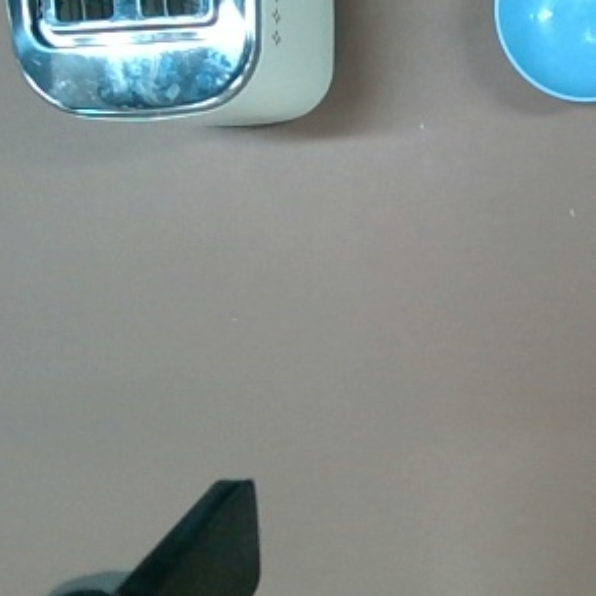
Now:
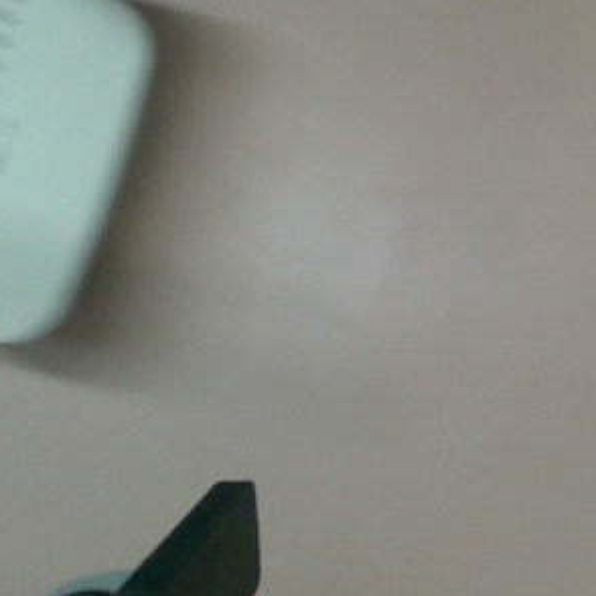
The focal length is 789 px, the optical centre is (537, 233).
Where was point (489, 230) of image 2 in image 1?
out of view
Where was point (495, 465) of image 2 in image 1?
out of view
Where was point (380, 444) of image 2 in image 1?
out of view
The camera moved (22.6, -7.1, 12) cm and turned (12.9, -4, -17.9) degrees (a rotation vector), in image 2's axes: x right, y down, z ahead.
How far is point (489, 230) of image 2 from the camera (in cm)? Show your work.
Match in image 1: out of view, so can't triangulate
Depth by eye ≈ 51.8 cm
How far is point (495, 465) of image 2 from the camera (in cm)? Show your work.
Match in image 1: out of view, so can't triangulate
Depth by eye ≈ 49.4 cm
